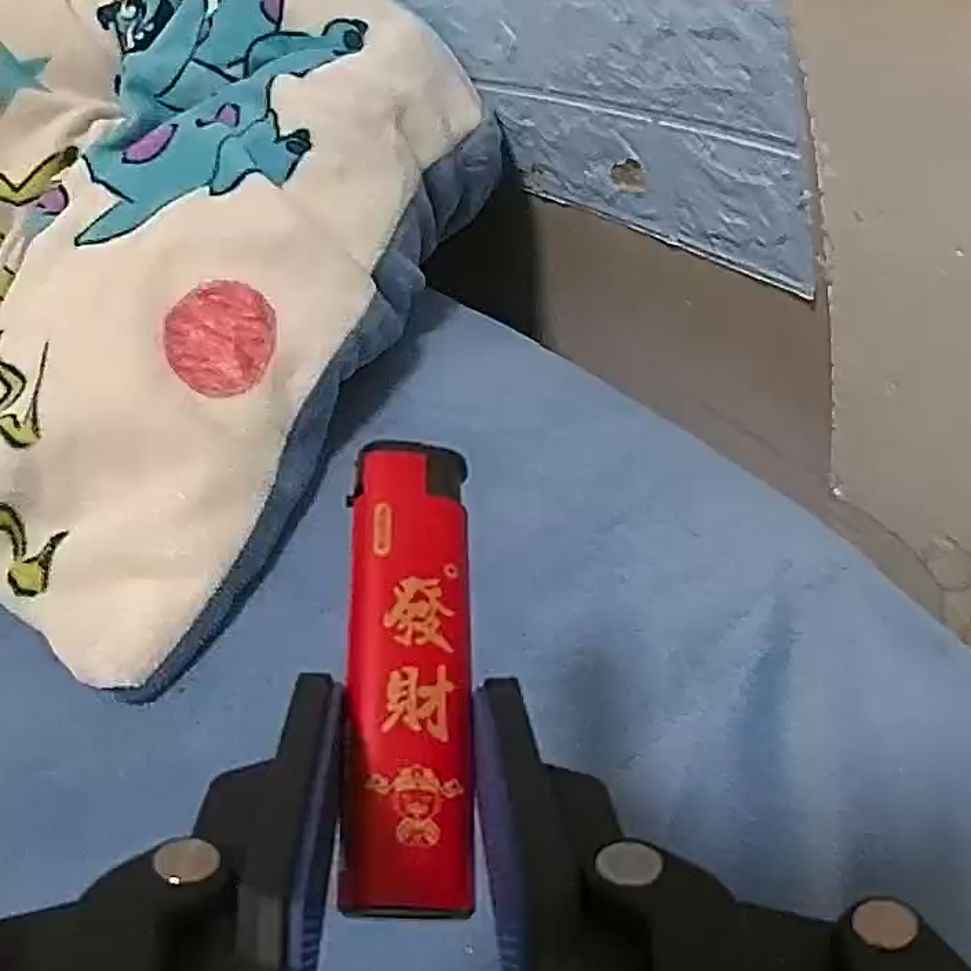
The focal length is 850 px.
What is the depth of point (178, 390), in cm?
33.9
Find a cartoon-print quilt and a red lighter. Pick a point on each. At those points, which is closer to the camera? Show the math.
Cartoon-print quilt: at (86, 222), depth ≈ 42.9 cm
Red lighter: at (406, 795), depth ≈ 10.9 cm
Depths: 10.9 < 42.9
Closer to the camera: red lighter
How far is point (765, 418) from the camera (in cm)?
46.1
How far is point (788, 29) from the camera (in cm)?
29.5
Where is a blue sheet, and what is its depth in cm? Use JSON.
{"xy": [774, 719], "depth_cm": 21.7}
